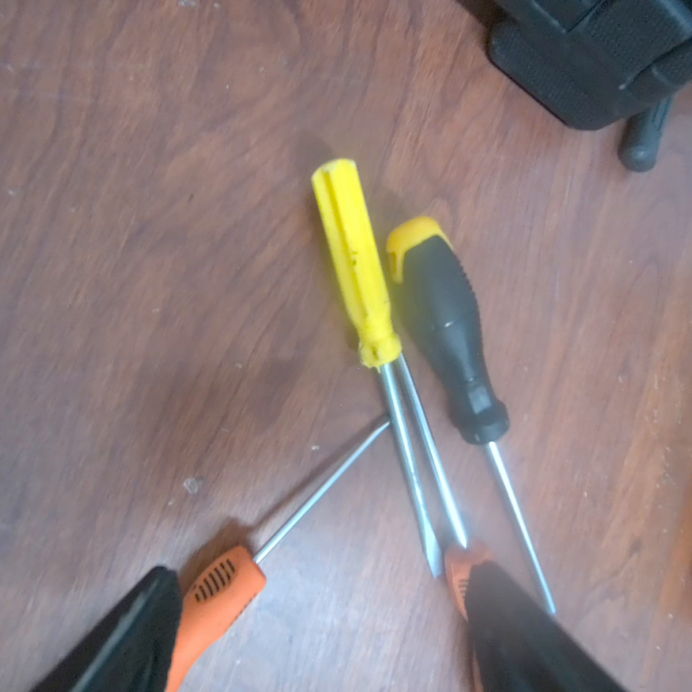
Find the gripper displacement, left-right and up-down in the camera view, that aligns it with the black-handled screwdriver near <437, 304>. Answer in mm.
It needs 40 millimetres to the right and 39 millimetres up.

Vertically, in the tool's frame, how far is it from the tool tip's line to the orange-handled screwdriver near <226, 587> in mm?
Roughly 31 millimetres down.

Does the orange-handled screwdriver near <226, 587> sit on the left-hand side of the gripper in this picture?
yes

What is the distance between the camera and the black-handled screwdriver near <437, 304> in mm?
The black-handled screwdriver near <437, 304> sits about 141 millimetres away.

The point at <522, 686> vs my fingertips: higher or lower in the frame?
The point at <522, 686> is lower in the frame.

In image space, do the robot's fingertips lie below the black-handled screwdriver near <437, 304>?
Yes.

